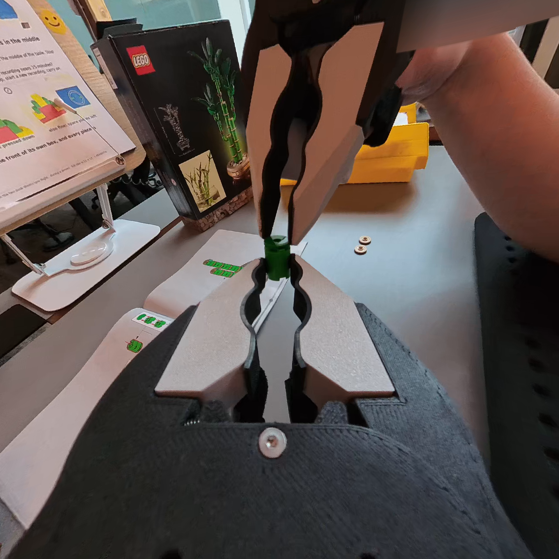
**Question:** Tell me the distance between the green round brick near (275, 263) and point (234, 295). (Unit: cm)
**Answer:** Approx. 4.5 centimetres

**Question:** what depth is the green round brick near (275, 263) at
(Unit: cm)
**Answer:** Approx. 13.8 centimetres

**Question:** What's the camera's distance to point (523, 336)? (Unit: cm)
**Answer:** Approx. 20.3 centimetres

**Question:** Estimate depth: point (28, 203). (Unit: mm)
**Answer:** Approx. 280 millimetres

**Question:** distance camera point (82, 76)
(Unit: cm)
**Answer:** Approx. 33.6 centimetres

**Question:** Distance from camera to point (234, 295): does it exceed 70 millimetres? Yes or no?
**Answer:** Yes

